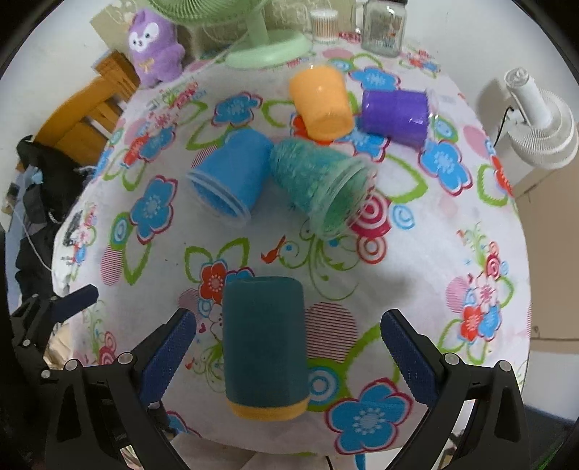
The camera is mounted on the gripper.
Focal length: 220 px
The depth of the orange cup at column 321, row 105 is 0.192 meters.
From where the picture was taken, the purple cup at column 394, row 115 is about 0.180 meters away.
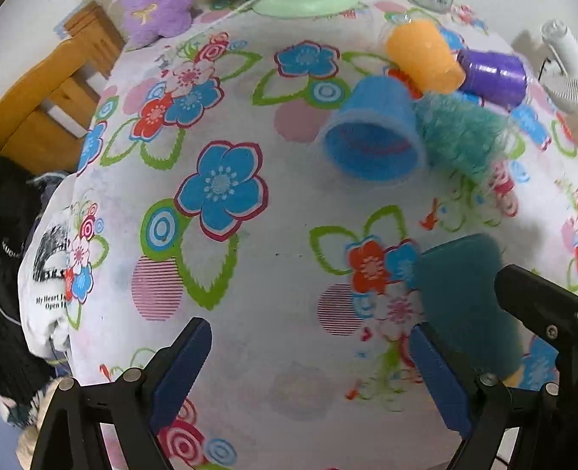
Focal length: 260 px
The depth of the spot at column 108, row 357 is 0.194 meters.
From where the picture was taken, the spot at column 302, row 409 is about 0.167 meters away.
